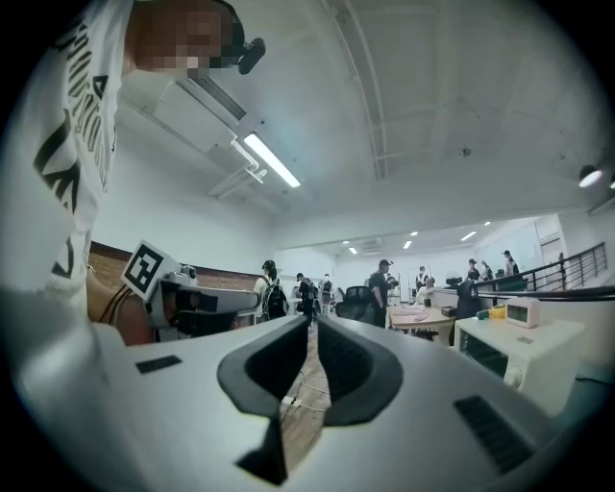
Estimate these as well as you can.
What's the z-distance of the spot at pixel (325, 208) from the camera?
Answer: 341 centimetres.
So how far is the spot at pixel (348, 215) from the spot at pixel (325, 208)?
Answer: 62 centimetres.
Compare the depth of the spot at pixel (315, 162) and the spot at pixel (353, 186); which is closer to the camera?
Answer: The spot at pixel (315, 162).
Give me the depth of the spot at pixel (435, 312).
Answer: 146 centimetres.
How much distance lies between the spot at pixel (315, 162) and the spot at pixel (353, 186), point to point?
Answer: 109 centimetres.
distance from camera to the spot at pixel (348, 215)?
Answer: 311 centimetres.
